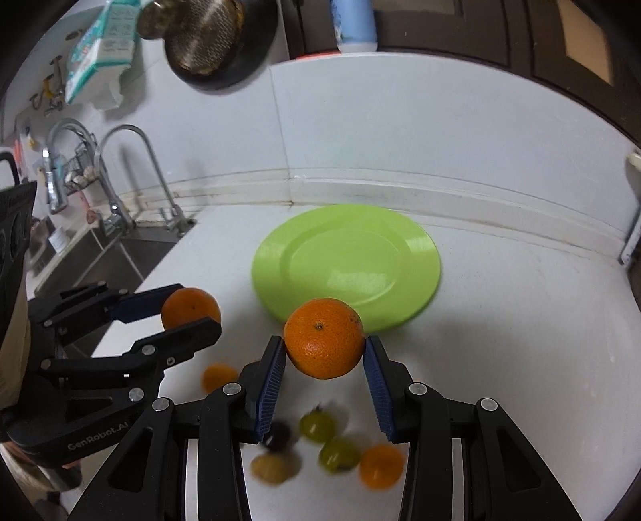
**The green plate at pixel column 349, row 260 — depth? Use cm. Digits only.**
29.2

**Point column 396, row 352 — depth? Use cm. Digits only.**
20.7

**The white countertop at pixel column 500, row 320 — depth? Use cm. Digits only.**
21.0

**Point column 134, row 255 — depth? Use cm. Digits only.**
42.8

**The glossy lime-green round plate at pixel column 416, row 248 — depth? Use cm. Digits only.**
27.9

